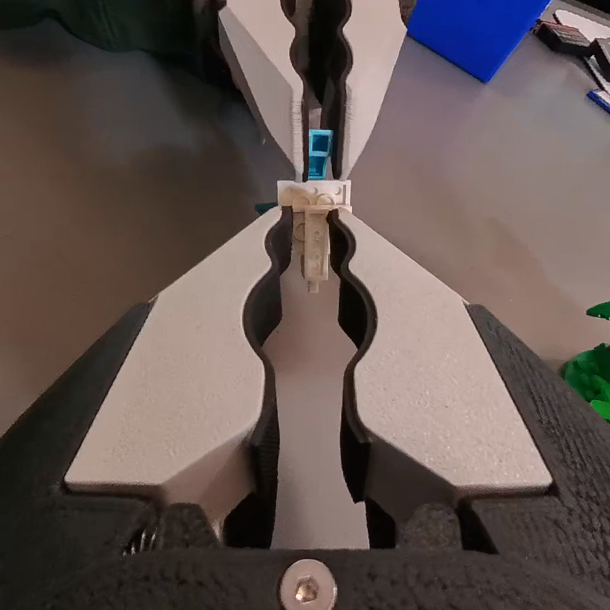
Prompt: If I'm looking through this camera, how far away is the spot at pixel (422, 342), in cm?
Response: 8.8

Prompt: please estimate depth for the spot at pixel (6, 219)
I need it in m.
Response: 0.184

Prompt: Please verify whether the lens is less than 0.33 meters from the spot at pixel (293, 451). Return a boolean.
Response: true

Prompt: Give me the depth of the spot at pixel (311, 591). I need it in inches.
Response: 2.2

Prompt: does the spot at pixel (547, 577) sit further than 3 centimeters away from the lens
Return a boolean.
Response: true

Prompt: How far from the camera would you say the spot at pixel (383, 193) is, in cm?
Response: 26.1

